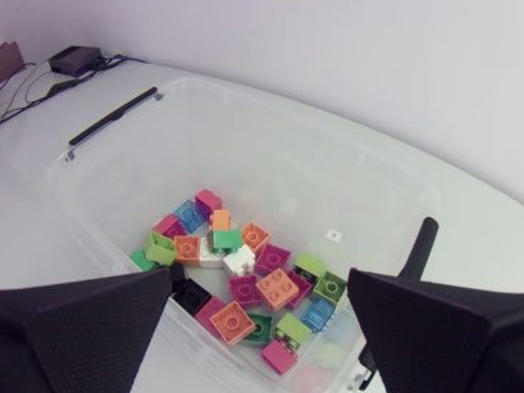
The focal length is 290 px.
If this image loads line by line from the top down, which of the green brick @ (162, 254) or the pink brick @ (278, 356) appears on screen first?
the green brick
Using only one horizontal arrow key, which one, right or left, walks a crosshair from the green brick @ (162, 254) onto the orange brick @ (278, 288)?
right
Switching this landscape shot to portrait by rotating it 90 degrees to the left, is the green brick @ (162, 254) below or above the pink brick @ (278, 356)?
below
